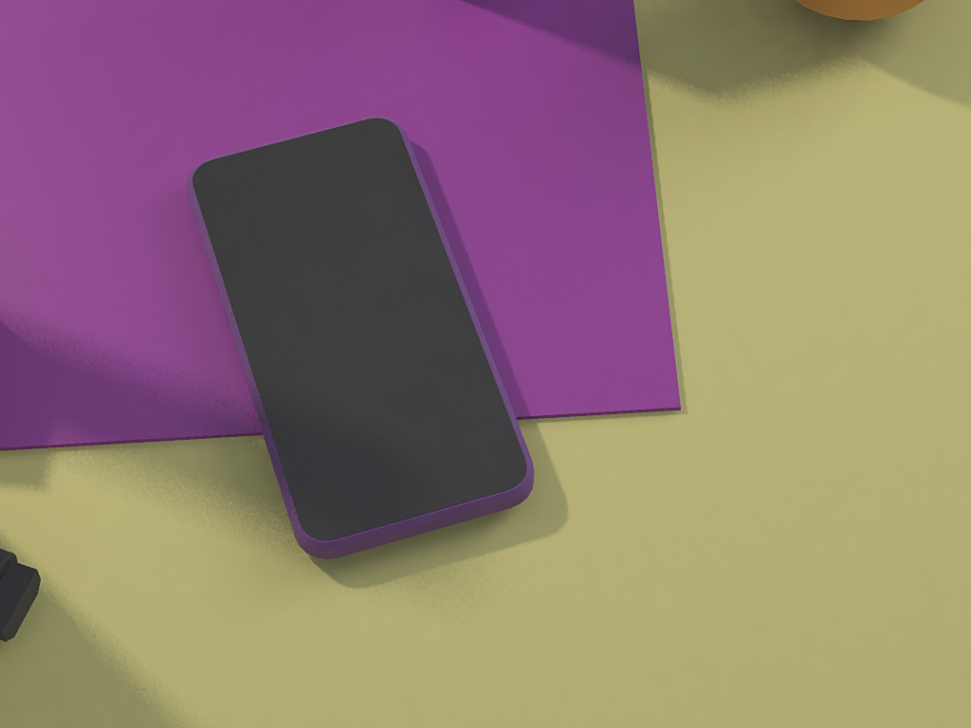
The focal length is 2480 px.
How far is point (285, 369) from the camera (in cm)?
69.8
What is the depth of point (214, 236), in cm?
72.4
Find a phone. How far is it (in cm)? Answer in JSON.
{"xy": [357, 338], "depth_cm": 70.3}
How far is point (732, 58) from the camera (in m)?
0.77
